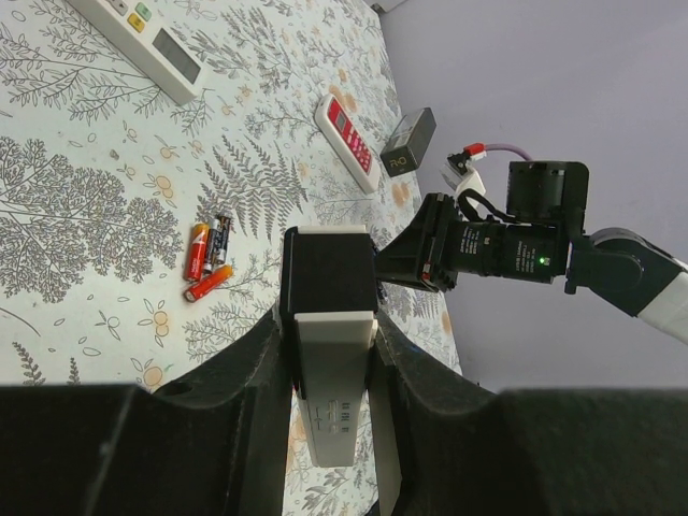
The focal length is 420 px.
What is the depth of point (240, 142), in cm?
37.6
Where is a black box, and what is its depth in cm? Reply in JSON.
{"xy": [402, 155], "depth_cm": 62.5}
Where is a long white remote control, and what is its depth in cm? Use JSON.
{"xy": [137, 31], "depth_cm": 28.0}
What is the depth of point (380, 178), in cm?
61.9
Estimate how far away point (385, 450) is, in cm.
8.2
